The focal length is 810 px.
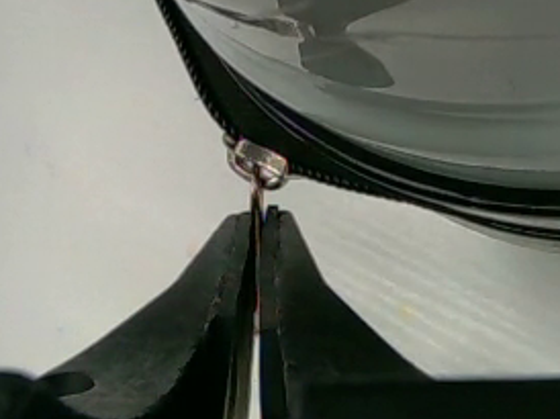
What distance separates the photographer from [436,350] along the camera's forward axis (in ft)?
0.748

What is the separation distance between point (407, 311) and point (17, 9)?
0.222 metres

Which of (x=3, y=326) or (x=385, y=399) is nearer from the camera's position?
(x=385, y=399)

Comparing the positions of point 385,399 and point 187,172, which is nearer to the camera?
point 385,399

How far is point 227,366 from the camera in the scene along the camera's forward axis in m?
0.090

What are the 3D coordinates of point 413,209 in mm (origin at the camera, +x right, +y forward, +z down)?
(39, 238, 0)

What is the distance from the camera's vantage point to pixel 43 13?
337 mm

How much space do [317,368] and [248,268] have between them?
3.9 centimetres

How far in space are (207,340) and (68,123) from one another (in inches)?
9.60

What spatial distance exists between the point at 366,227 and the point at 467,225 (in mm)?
34

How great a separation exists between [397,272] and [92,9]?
0.171 metres

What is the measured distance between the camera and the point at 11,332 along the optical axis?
31.5cm

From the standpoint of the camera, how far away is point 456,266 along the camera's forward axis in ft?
0.750

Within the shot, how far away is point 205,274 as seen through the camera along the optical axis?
114 millimetres

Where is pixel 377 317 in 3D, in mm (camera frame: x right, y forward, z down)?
(28, 239, 31)

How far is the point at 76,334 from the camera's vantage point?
0.976ft

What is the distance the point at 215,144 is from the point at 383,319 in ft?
0.279

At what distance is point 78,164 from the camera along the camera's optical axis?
1.021ft

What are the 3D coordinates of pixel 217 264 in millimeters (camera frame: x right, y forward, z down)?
(-9, 118, 8)

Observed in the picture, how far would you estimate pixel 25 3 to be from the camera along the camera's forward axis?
1.131 feet
